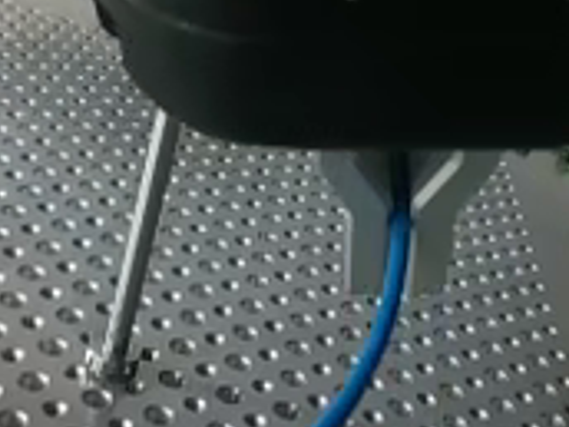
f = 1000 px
nearer of the point at (243, 425) and the point at (329, 349):
The point at (243, 425).
depth reading for the point at (124, 286):
31.4 centimeters.
the point at (329, 349) to the thin post @ (143, 246) straight line:
9.8 centimeters.
